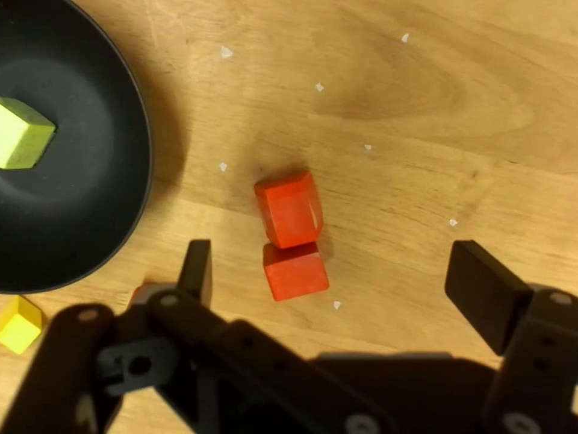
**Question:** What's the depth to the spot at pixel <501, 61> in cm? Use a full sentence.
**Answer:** The depth of the spot at pixel <501, 61> is 28.6cm.

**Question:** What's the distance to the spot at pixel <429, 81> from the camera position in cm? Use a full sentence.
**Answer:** The spot at pixel <429, 81> has a depth from the camera of 28.7cm.

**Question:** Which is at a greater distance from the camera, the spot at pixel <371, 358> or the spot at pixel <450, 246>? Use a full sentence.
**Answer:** Between the spot at pixel <371, 358> and the spot at pixel <450, 246>, the more distant from the lens is the spot at pixel <450, 246>.

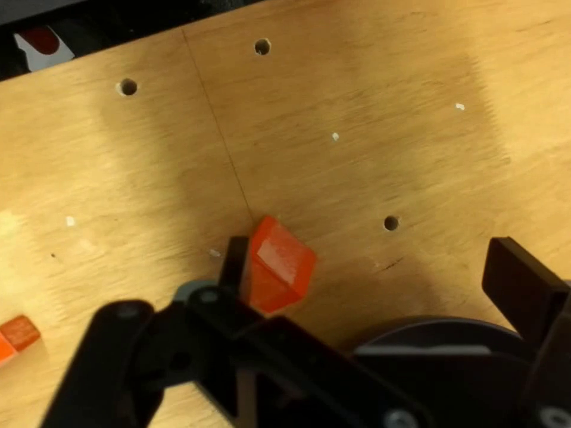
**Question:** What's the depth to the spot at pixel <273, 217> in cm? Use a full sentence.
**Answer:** The depth of the spot at pixel <273, 217> is 26.1cm.

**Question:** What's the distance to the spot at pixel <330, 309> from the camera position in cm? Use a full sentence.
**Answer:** The spot at pixel <330, 309> has a depth from the camera of 26.8cm.

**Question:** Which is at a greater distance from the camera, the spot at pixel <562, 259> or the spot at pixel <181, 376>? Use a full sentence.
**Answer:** Between the spot at pixel <562, 259> and the spot at pixel <181, 376>, the more distant from the lens is the spot at pixel <562, 259>.

